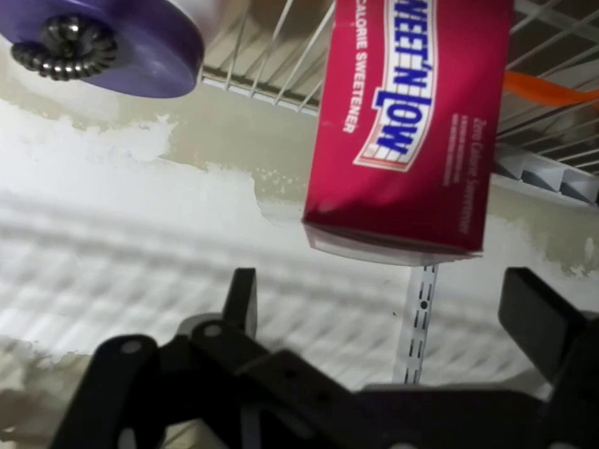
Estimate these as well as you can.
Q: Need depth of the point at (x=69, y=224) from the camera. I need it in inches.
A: 17 in
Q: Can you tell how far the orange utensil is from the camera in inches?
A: 13 in
